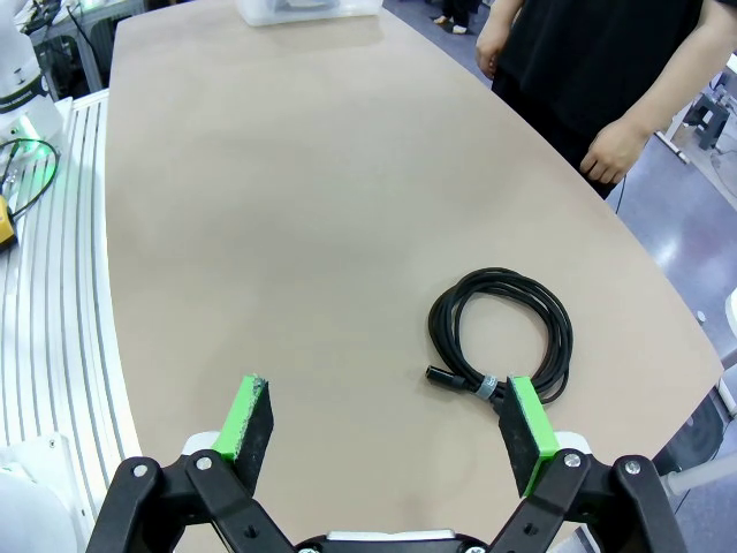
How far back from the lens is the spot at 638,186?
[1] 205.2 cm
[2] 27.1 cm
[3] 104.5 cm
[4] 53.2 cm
[1]
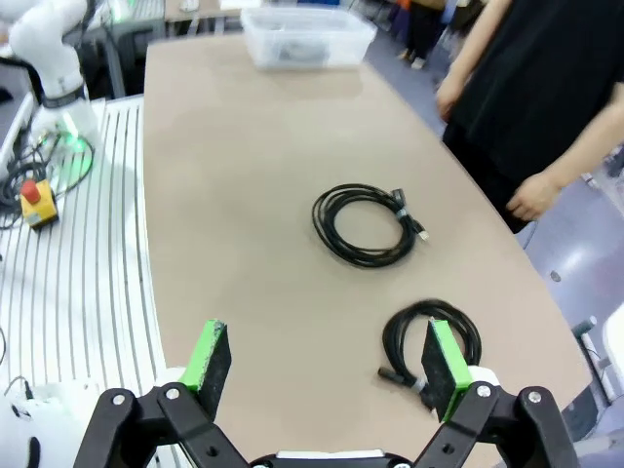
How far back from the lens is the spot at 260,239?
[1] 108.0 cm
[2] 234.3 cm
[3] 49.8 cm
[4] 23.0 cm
[3]
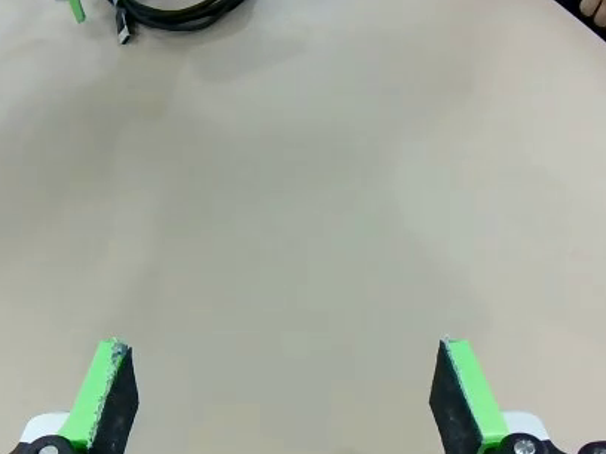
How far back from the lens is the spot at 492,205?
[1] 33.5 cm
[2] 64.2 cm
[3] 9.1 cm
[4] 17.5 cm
[1]
